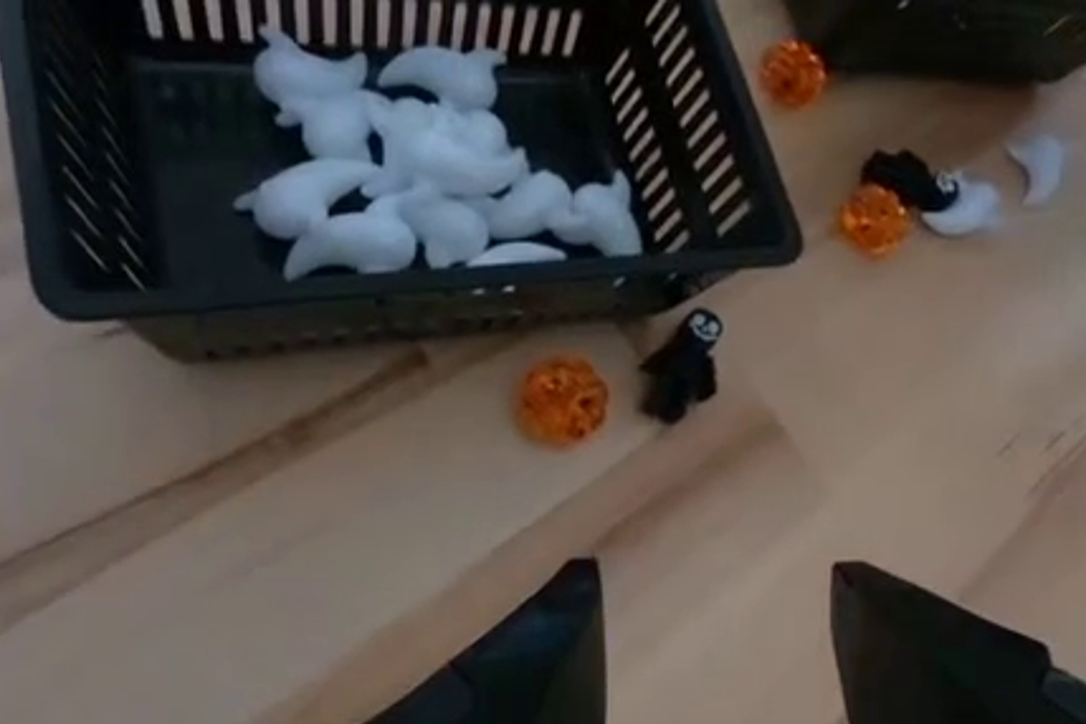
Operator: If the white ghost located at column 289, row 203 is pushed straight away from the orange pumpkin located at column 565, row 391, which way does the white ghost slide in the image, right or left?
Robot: left
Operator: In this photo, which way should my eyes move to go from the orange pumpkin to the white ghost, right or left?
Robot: left
